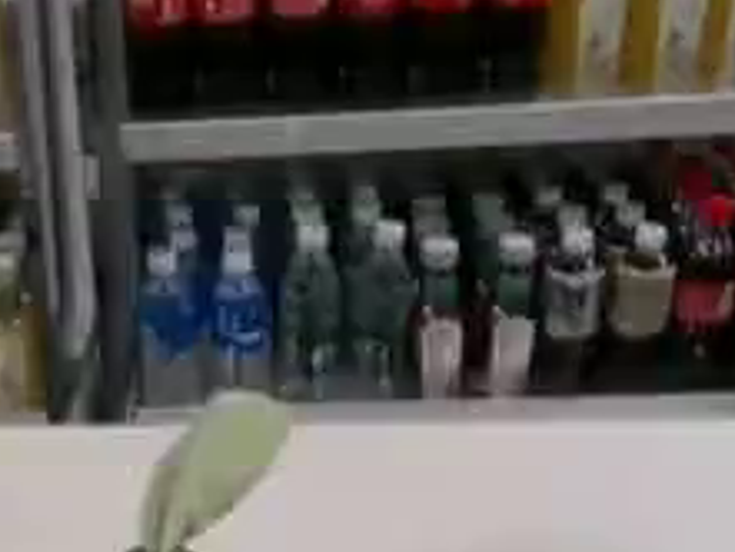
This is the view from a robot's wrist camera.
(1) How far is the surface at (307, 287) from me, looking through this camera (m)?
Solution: Approximately 1.21 meters.
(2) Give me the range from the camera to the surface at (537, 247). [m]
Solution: I'd say 1.26 meters.
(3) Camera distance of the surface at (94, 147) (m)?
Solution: The depth is 1.11 meters.
